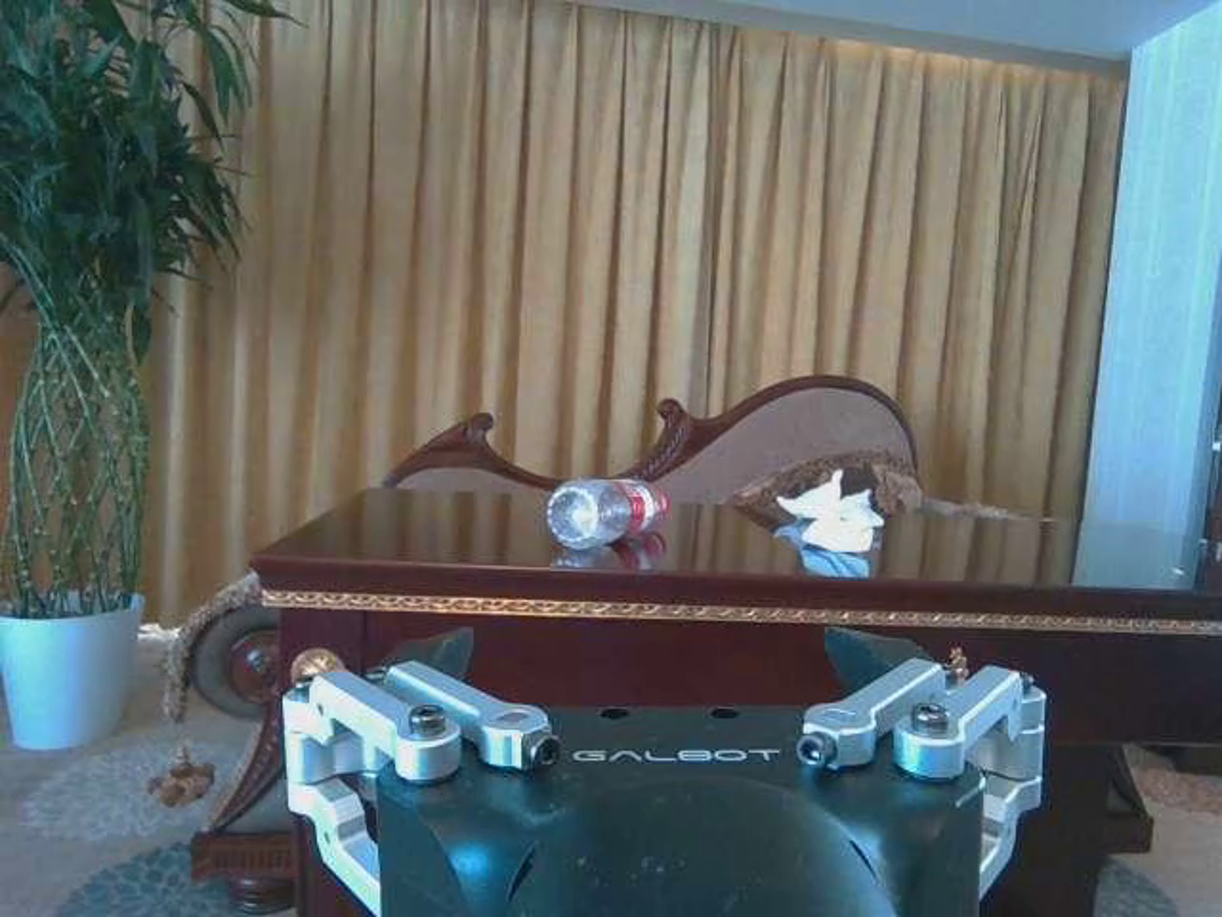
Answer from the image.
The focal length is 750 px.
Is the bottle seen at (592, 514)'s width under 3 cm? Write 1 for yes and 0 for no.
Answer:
0
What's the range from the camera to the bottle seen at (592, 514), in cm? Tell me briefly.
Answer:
It's 67.8 cm away.
